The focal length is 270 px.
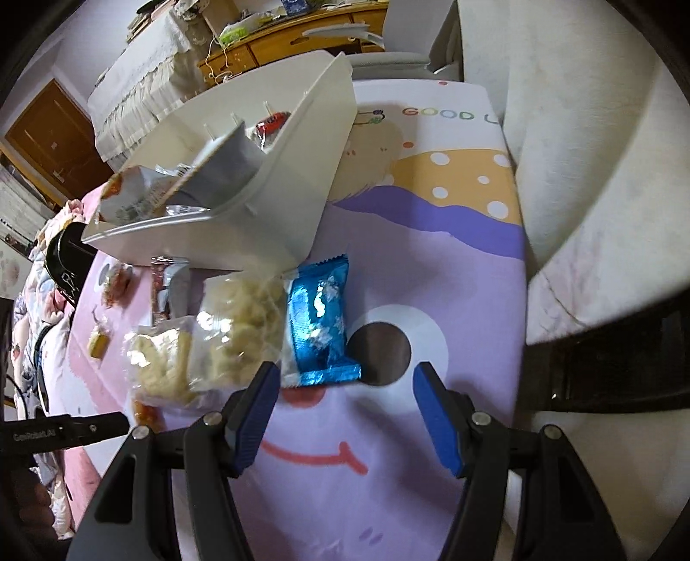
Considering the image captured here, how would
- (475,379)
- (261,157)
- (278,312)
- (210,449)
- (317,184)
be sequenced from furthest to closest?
(317,184), (278,312), (475,379), (261,157), (210,449)

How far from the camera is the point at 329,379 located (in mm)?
150

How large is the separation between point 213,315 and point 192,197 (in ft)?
0.276

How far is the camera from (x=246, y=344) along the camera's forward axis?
0.500 ft

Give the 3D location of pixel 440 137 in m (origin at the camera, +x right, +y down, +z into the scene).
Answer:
(0.095, -0.161, 0.219)

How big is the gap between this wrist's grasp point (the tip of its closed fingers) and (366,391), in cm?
3.4

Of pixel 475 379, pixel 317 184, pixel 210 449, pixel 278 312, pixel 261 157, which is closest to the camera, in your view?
pixel 210 449

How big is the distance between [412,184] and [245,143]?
0.147 meters

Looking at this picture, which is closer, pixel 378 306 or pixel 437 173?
pixel 378 306

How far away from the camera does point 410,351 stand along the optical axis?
0.156 m

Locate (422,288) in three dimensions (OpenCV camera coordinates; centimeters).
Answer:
(5.0, -0.5, 16.8)

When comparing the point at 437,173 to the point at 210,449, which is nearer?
the point at 210,449

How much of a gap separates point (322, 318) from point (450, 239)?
106mm

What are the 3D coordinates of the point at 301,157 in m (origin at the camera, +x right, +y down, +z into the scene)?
(-0.029, -0.091, 0.154)

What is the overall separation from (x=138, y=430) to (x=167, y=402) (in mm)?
123

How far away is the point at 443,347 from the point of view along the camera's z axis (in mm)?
151

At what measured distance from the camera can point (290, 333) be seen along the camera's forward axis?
6.19 inches

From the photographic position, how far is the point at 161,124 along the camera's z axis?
27.8 centimetres

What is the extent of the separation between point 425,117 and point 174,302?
0.316 m

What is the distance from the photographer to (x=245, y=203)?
115 mm

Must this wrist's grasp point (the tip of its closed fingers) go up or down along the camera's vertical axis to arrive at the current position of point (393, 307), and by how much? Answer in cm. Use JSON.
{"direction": "up", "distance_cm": 3.0}

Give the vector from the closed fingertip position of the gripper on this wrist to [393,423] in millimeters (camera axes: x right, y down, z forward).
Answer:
(27, 39, 13)

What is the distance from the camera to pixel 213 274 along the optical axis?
8.65 inches

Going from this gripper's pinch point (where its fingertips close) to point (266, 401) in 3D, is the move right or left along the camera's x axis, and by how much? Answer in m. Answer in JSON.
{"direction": "left", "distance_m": 0.034}

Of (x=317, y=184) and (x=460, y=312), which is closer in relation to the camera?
(x=460, y=312)

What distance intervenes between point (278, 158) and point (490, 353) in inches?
6.65

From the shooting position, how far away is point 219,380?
14.5 centimetres
